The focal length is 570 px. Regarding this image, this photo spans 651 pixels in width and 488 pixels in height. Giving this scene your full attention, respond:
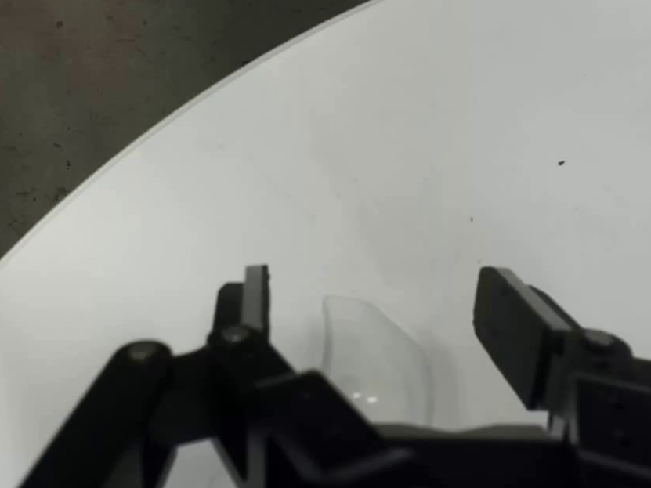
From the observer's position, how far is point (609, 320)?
0.752 feet

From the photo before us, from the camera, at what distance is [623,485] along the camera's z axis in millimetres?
80

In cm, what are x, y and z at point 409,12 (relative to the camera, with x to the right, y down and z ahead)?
(3.2, -8.9, 22.4)

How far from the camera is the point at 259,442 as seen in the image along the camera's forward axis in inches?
4.07

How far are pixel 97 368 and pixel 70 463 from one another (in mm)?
134

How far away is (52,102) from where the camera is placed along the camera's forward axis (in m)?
0.992

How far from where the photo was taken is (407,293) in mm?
221

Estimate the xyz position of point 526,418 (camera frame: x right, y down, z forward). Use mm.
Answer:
(75, 65, 226)

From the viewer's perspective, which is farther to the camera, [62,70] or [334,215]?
[62,70]

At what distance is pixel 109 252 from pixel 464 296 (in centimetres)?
13.5

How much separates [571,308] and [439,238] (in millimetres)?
56

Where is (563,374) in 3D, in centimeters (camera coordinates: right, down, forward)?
(4.7, 2.6, 12.0)

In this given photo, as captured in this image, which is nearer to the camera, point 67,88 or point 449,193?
point 449,193

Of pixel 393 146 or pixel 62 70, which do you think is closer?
pixel 393 146

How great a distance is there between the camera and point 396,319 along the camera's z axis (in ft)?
0.723

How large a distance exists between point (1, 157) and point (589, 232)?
102.4 centimetres

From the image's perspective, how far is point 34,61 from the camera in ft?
3.256

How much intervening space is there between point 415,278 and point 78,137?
0.929 metres

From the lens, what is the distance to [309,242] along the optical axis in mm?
218

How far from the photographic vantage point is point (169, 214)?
0.213m

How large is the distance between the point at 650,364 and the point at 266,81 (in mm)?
154
